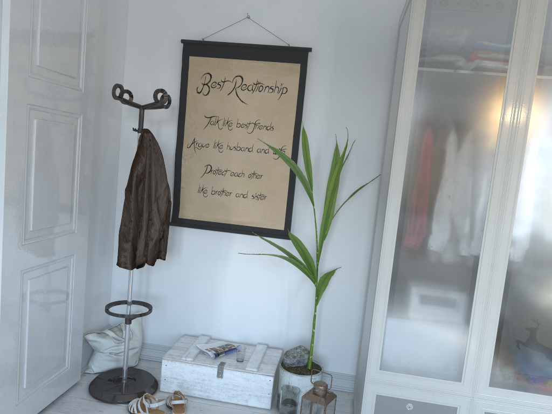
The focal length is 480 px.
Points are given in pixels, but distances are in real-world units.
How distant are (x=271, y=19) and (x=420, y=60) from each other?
2.83 metres

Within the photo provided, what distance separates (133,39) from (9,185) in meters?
1.41

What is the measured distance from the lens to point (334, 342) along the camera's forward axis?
2958 millimetres

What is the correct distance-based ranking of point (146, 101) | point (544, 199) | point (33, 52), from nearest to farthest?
point (33, 52), point (146, 101), point (544, 199)

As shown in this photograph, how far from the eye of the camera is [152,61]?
9.68 feet

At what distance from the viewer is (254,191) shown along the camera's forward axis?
2907 millimetres

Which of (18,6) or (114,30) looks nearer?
(18,6)

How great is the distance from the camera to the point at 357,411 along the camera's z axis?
8.22 feet

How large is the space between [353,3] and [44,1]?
1626 mm

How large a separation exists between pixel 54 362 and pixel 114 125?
1.40 meters

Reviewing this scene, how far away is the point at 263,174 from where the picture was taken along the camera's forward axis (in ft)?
9.47

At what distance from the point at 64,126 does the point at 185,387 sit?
1529 millimetres

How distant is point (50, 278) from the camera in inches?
90.9

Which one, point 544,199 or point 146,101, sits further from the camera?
point 544,199

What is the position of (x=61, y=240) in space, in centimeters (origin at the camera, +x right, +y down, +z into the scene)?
(-106, 12, 236)

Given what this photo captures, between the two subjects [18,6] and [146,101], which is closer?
[18,6]

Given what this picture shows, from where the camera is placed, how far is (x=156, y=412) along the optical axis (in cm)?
238

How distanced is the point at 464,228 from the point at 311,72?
215cm

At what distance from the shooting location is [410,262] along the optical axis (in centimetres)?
455

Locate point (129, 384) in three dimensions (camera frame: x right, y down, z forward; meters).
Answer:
(-0.82, 0.95, 2.68)

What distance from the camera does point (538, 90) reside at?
454cm

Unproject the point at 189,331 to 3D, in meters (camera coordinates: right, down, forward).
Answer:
(-0.56, 0.75, 3.09)

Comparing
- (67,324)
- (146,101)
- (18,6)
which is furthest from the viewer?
(146,101)
